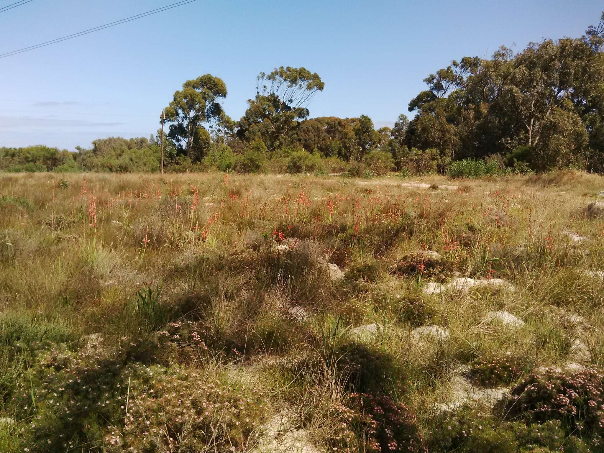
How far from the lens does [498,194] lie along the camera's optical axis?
8.37 metres

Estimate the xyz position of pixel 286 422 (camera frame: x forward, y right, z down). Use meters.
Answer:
(2.15, -0.09, 1.07)

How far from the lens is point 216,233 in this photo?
17.8 ft

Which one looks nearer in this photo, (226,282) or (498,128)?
(226,282)

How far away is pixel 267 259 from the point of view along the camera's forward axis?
4.33 metres

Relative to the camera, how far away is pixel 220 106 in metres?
35.9

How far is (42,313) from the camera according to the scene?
300cm

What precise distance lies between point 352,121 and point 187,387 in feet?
188

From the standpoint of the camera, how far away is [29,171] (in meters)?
30.3

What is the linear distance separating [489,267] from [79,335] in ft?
13.0

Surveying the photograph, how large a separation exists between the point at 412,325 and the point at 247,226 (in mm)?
3306

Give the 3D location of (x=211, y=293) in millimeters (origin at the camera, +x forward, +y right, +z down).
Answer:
(3379, -772, 568)

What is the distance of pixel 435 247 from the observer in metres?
5.27

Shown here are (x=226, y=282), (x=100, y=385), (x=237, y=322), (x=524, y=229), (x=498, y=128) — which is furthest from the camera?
(x=498, y=128)

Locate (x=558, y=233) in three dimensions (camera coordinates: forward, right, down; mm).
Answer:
(5402, 3498, 95)

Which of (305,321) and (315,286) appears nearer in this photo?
(305,321)

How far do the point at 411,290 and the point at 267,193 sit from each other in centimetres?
548

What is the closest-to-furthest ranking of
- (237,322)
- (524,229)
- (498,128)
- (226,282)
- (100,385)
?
(100,385) < (237,322) < (226,282) < (524,229) < (498,128)

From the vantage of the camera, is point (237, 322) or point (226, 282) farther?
point (226, 282)

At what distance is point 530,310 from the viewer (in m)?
3.41

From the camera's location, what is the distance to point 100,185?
11.5 meters

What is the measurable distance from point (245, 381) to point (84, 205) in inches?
195

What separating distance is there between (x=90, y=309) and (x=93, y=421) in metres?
1.41
